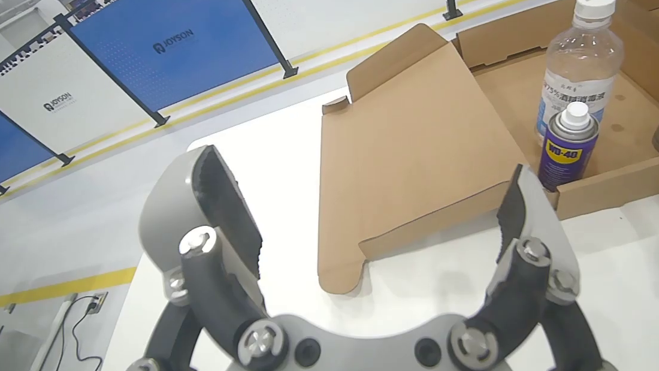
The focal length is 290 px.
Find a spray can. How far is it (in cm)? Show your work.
Location: (571, 131)
Opposite edges: (544, 138), (590, 155)
Size in the image = √((590 − 544)² + (155 − 138)²) = 49 px
True size ≈ 4.3 cm
Distance from the camera = focal length × true size ÷ size in the image = 290 × 4.3 ÷ 49 = 25.4 cm
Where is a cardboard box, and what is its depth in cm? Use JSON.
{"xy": [419, 156], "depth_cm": 37.3}
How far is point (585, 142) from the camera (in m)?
0.25
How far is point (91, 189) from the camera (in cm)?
239.0
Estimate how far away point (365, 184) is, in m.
0.40
